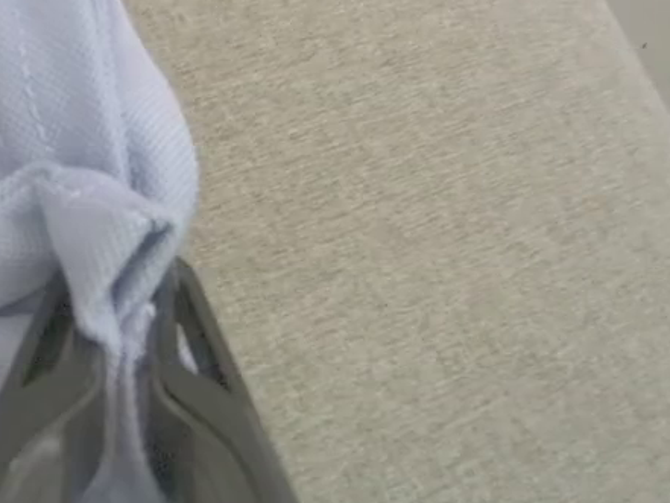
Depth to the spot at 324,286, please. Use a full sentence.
From where the picture was taken, the spot at 324,286 is about 17.0 cm away.
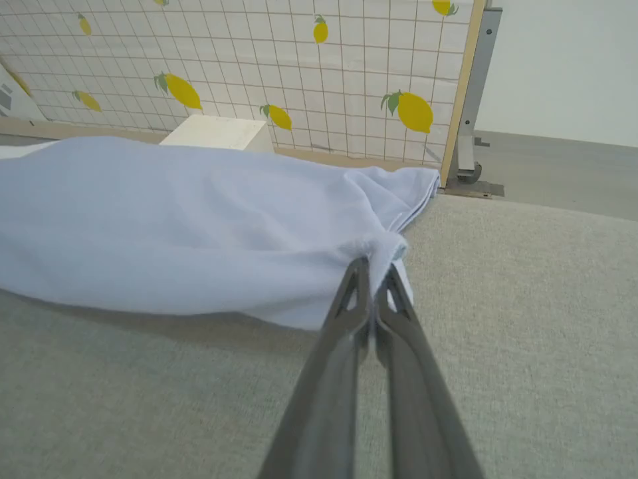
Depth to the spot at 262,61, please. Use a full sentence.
From where the picture was taken, the spot at 262,61 is about 75.4 cm away.
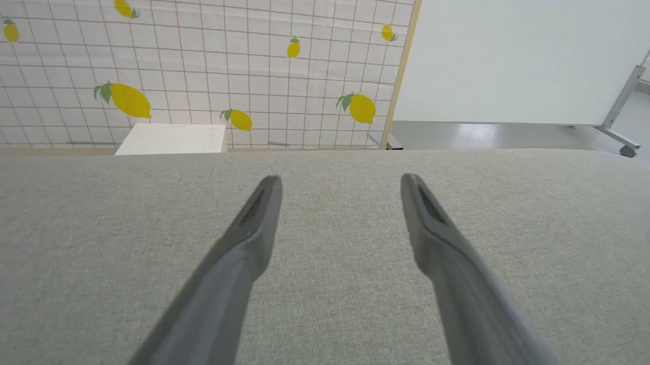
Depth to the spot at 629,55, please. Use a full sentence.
From where the picture was taken, the spot at 629,55 is about 113.1 cm away.
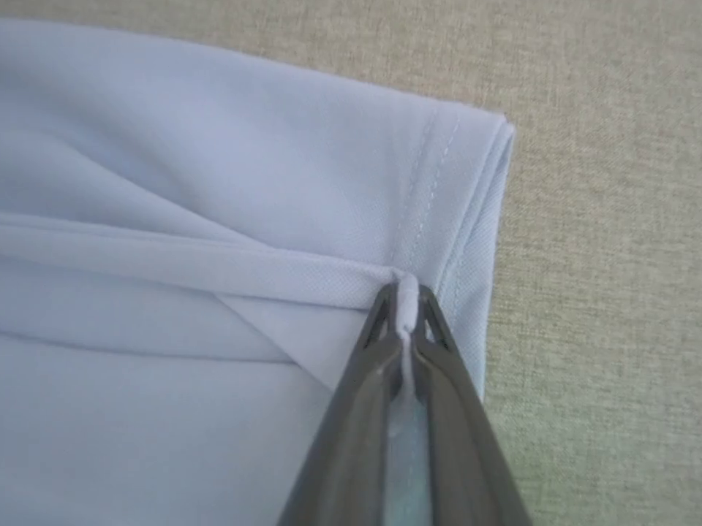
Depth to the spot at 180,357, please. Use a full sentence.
From where the picture was taken, the spot at 180,357 is about 10.9 cm away.
